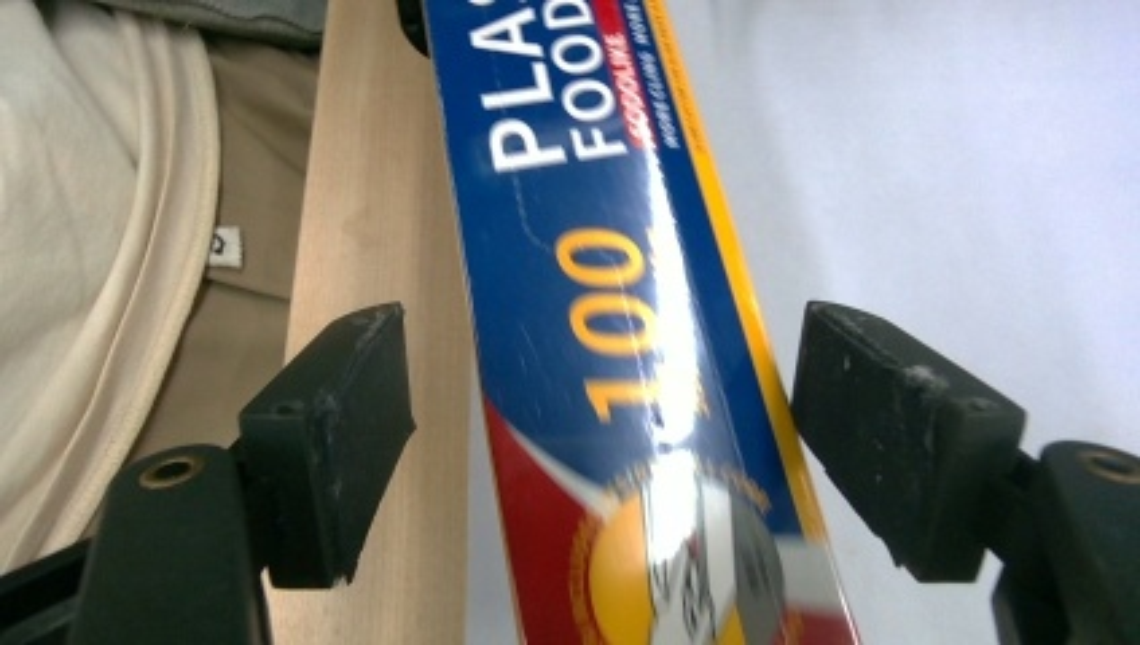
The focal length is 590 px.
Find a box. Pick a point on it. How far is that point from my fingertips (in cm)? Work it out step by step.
Where the fingertips would meet: at (614, 367), depth ≈ 11.2 cm
Box: at (662, 525), depth ≈ 9.6 cm
Ahead = object depth − fingertip depth = 9.6 − 11.2 = -1.6 cm
Right of the fingertips ≈ 0.7 cm
Down from the fingertips ≈ 2.5 cm
Distance = √(ahead² + right² + down²) = √((-1.6)² + 0.7² + 2.5²) = 3.0 cm
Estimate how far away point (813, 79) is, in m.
0.234
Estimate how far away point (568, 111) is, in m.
0.117
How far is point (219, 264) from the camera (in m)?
0.219
